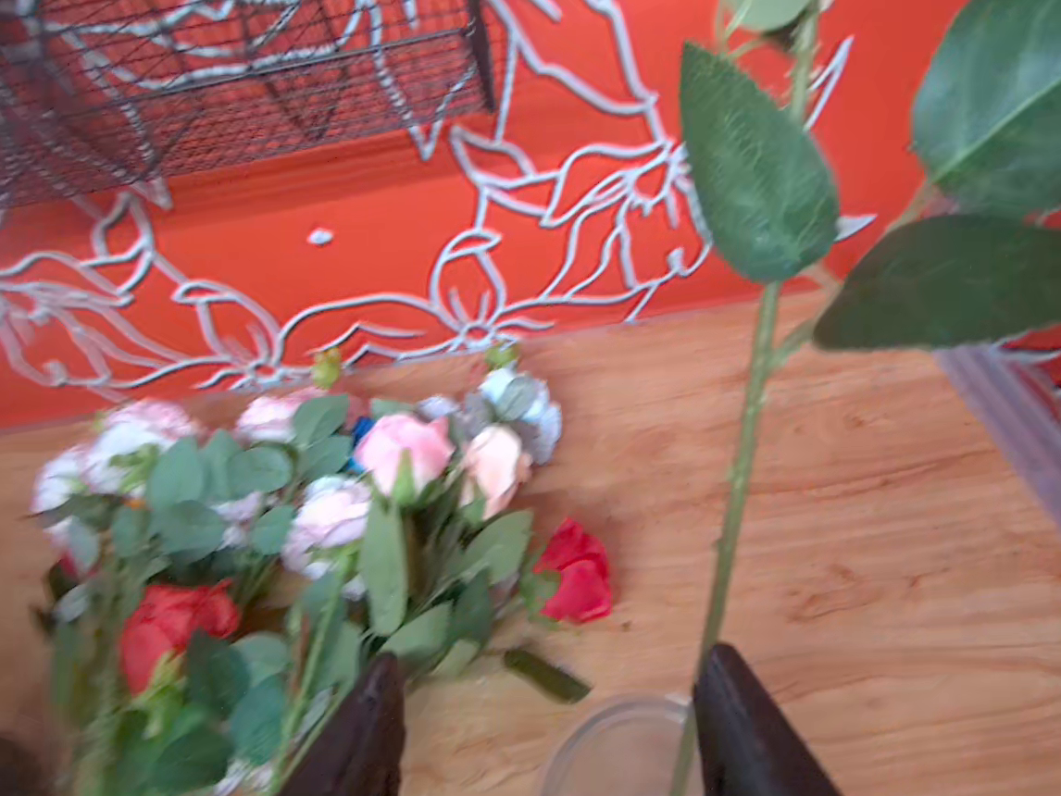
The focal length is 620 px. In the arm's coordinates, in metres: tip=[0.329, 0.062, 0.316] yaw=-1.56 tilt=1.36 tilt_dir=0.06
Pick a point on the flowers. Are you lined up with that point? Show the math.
Flowers: pixel (313, 517)
Where the gripper would land, going straight down: below the picture
Error right in the picture ≈ -0.201 m
Error up in the picture ≈ 0.195 m
Picture right, in the arm's axes = (cos(yaw), sin(yaw)) = (cos(-1.56), sin(-1.56)) = (0.011, -1.000)
Picture up, in the arm's axes = (-sin(yaw), cos(yaw)) = (1.000, 0.011)
Move = error right * picture right + error up * picture up = -0.201 * (0.011, -1.000) + 0.195 * (1.000, 0.011) = (0.193, 0.203) m
New position = tip + move = (0.329, 0.062) + (0.193, 0.203) = (0.522, 0.265) m
Distance to move = sqrt(0.193^2 + 0.203^2) = 0.280 m
Lined up (within 0.02 m)? 0.280 >= 0.02, so no
